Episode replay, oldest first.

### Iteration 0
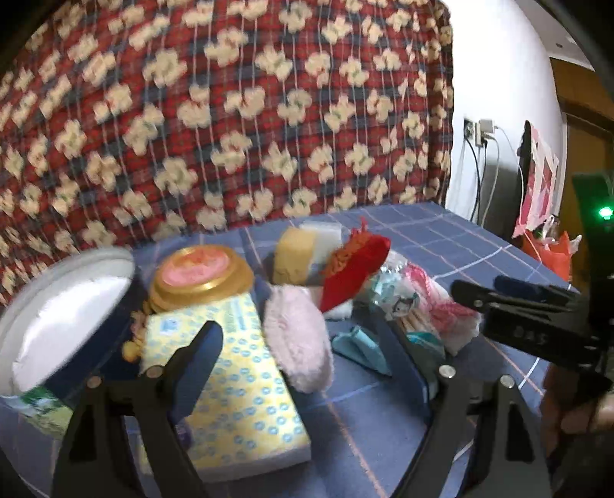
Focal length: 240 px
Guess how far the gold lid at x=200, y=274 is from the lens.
21.9 centimeters
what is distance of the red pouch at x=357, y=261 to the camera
18.5 centimeters
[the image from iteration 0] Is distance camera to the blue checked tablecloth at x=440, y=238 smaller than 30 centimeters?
Nope
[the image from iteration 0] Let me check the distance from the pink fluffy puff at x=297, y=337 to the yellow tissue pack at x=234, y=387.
4.8 centimeters

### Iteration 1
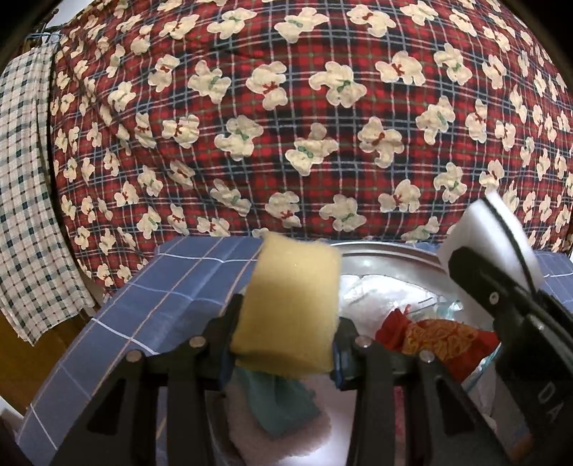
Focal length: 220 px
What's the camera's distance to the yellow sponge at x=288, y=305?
8.8 centimeters
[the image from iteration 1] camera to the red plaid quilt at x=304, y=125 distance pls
27.4 centimeters
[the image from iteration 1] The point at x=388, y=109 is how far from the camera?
23.6 centimeters
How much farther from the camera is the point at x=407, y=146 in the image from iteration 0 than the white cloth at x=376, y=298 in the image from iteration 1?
27.5 centimeters
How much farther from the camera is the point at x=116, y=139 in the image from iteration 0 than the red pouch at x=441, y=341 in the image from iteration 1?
16.1 centimeters
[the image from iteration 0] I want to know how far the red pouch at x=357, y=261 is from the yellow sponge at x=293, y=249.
8.9 centimeters
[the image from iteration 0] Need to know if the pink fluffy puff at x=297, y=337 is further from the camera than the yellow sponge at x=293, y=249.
Nope
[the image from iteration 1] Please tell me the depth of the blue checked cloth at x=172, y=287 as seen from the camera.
28.5 centimeters
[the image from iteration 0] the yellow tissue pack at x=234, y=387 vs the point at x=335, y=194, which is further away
The point at x=335, y=194
